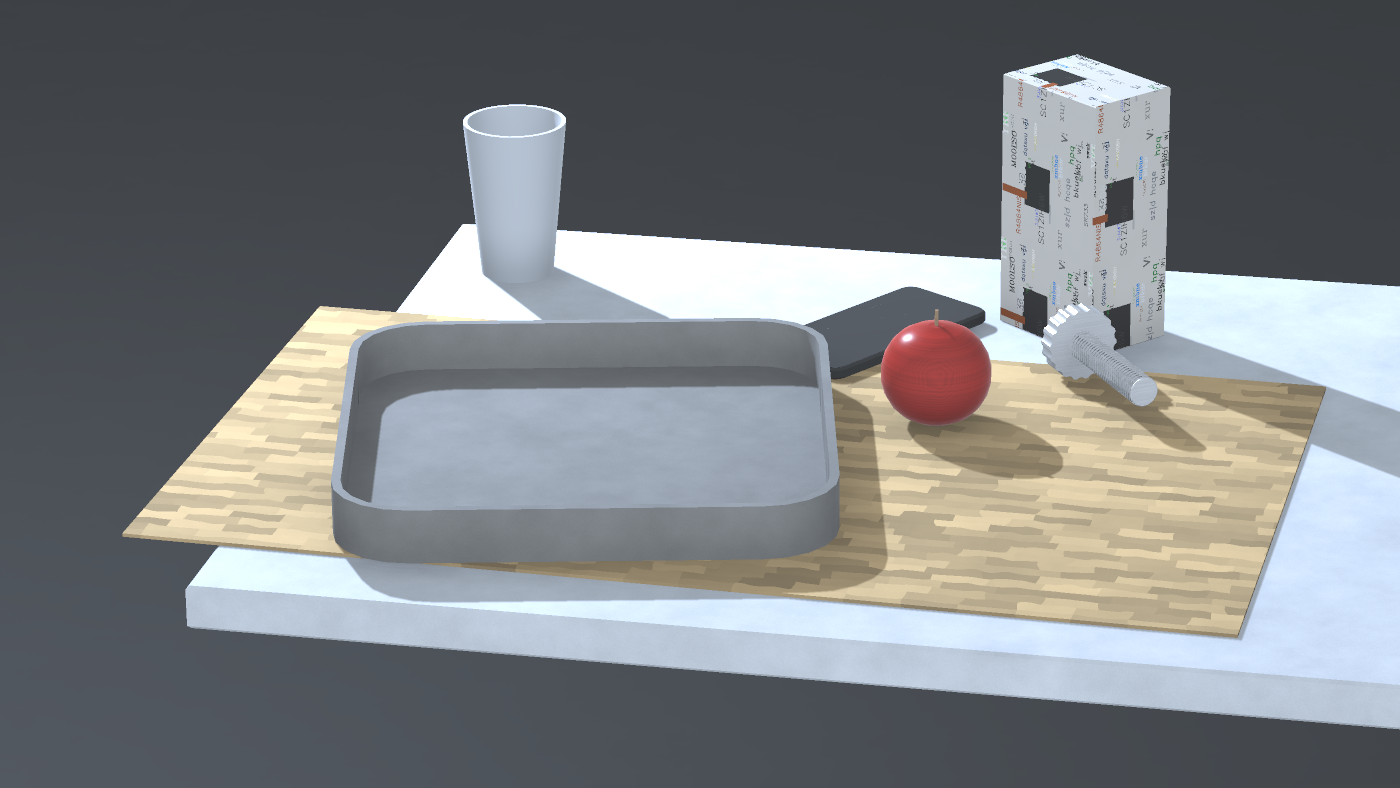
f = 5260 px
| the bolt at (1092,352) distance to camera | 339 cm |
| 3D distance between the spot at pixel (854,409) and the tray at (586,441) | 18 cm |
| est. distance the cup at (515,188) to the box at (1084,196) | 40 cm |
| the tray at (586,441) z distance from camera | 333 cm |
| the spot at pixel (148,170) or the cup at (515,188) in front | The cup at (515,188) |
